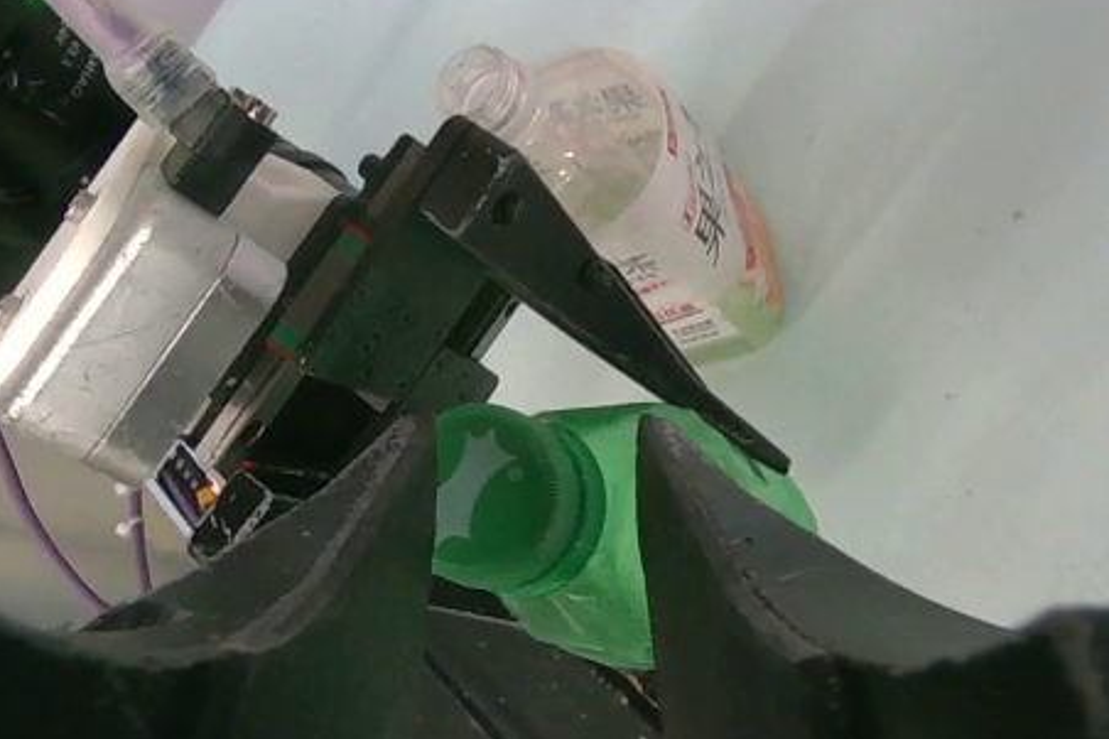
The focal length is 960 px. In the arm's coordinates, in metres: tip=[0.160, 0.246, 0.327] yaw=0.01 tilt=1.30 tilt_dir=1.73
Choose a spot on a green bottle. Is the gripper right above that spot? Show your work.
Green bottle: at (538, 492)
Where the gripper would land: (564, 451)
Gap right in the picture ≈ -0.004 m
Gap up in the picture ≈ -0.006 m
Picture right, in the arm's axes = (cos(yaw), sin(yaw)) = (cos(0.01), sin(0.01)) = (1.000, 0.010)
Picture up, in the arm's axes = (-sin(yaw), cos(yaw)) = (-0.010, 1.000)
Move = gap right × picture right + gap up × picture up = -0.004 × (1.000, 0.010) + (-0.006) × (-0.010, 1.000) = (-0.004, -0.006) m
Goal = tip + move = (0.160, 0.246) + (-0.004, -0.006) = (0.156, 0.240) m
Length of the move = √((-0.004)² + (-0.006)²) = 0.007 m
Lined up (within 0.02 m)? 0.007 < 0.02, so yes
